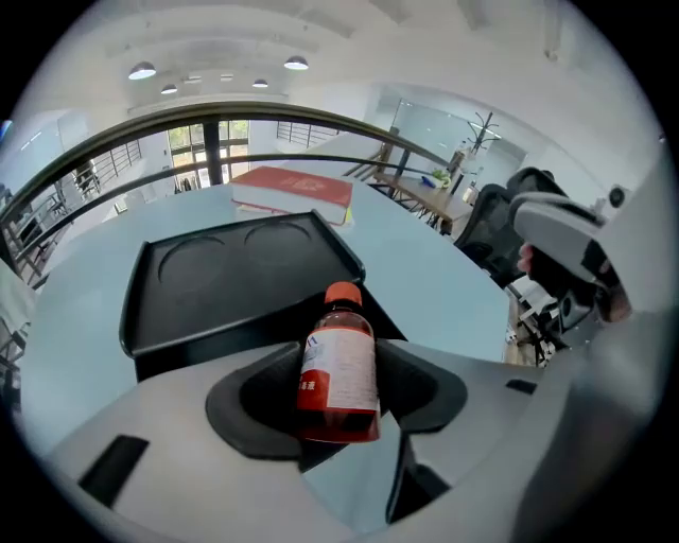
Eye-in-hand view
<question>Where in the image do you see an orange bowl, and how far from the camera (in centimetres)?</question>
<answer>I'd need a view that shows the orange bowl, and this one doesn't.</answer>
<question>Depth comparison between pixel 199,334 and pixel 473,276: which is farther? Tell me briefly.</question>
<answer>Pixel 473,276 sits farther back.</answer>
<question>Quick one: depth of the bottle? Tell me briefly.</question>
<answer>Somewhere near 8.7 centimeters.</answer>
